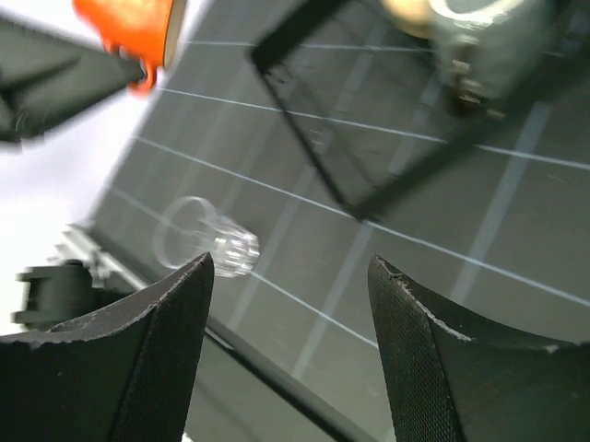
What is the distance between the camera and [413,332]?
0.09m

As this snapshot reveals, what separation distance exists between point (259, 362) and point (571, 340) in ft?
0.94

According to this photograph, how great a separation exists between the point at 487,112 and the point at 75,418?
32.6 cm

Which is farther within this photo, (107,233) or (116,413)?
(107,233)

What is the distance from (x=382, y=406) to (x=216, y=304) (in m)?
0.23

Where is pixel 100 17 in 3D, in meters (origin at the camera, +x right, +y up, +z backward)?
(-0.113, 0.117, -0.206)

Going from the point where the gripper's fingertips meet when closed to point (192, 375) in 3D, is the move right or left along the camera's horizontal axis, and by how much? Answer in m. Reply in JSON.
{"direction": "left", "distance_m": 0.032}

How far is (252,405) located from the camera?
1.248 feet

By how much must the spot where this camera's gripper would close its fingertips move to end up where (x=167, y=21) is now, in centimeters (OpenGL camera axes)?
(-7.1, 13.1, -5.4)

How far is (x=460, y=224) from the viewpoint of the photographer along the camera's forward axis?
33.5 centimetres

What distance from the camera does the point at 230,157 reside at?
1.753ft

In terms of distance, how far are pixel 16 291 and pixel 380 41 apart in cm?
76.4

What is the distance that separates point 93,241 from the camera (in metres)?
0.65

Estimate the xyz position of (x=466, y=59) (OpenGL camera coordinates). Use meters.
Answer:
(0.139, 0.131, -0.291)

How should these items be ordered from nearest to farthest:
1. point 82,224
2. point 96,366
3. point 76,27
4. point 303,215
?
point 96,366, point 303,215, point 76,27, point 82,224

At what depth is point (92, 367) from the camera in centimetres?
6.1

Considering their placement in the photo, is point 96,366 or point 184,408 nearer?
point 96,366

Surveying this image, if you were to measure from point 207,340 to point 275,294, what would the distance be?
4.21 inches

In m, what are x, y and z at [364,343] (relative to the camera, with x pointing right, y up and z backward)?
(0.065, -0.118, -0.345)

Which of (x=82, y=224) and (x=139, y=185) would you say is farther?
(x=82, y=224)

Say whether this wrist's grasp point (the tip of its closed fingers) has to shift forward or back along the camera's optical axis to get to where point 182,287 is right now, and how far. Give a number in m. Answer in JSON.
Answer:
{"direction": "back", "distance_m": 0.040}

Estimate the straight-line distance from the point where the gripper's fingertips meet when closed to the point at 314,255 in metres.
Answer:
0.26

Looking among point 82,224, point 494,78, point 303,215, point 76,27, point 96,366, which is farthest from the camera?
point 82,224

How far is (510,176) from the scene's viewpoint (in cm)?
32.6

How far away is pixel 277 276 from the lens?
1.385 feet

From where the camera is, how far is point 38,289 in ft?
1.33

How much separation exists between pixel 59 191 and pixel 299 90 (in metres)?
0.50
